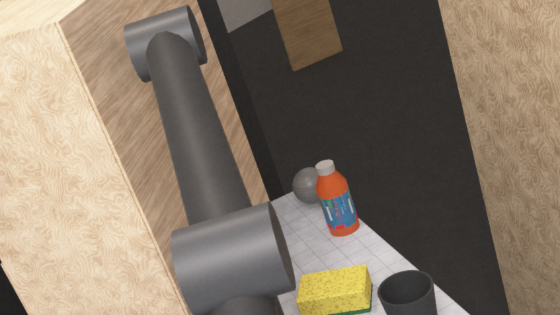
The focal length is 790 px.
Prompt: What is the depth value of the point at [306, 201]? Answer in a sentence.
Response: The point at [306, 201] sits 1.41 m from the camera.

Prompt: what depth is the sponge at [335, 293] at
Answer in a sentence.
Response: Along the camera's viewing axis, the sponge at [335, 293] is 1.11 m out.

Prompt: Distance of the ball at [306, 185] from camera < 0.7 m? Write 1 for yes and 0 for no.
Response: 0

Prompt: Camera distance of the bottle at [336, 200]? Answer in a sentence.
Response: The depth of the bottle at [336, 200] is 1.28 m.

